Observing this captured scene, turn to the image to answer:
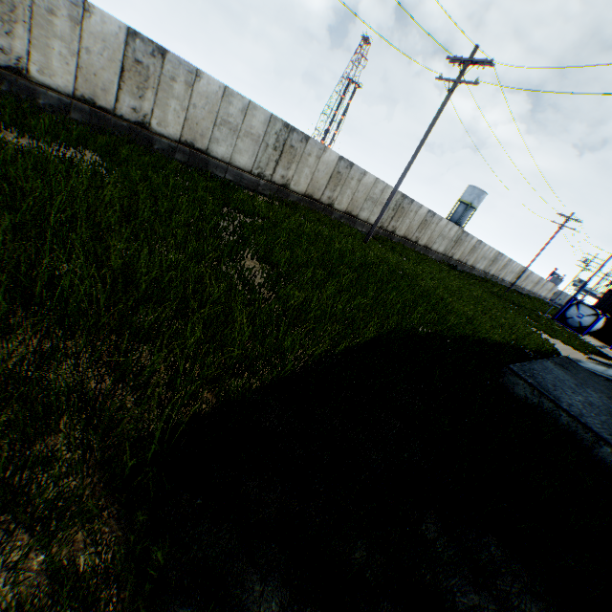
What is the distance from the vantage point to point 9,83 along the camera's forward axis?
9.97m

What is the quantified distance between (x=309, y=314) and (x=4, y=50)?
42.5 feet

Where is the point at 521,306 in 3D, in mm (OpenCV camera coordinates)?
(20766, 46, 29469)

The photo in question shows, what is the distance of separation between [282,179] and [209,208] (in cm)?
876

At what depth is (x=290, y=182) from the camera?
17297mm

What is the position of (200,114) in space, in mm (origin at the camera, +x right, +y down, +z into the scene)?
(-4559, -8273, 13203)

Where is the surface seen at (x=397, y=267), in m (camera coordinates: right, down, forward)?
(4.76, -2.02, 15.94)

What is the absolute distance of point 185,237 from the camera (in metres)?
6.46

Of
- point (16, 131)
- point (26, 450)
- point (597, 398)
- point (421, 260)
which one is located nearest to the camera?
point (26, 450)

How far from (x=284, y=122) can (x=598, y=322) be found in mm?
38360

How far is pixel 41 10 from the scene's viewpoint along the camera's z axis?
948cm

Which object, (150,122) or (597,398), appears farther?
(150,122)

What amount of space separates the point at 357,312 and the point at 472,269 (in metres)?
34.5

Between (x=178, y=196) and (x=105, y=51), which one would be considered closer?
(x=178, y=196)

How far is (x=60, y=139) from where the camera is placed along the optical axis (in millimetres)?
8461

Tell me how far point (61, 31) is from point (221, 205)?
7.80 meters

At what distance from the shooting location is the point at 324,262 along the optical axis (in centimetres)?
923

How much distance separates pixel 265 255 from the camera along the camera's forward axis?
7.93 m

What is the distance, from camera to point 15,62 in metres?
9.81

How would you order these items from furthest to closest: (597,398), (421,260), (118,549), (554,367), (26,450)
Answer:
(421,260), (554,367), (597,398), (26,450), (118,549)

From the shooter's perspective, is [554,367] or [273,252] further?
[554,367]

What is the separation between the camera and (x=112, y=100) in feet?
37.8

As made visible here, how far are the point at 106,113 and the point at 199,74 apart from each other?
155 inches
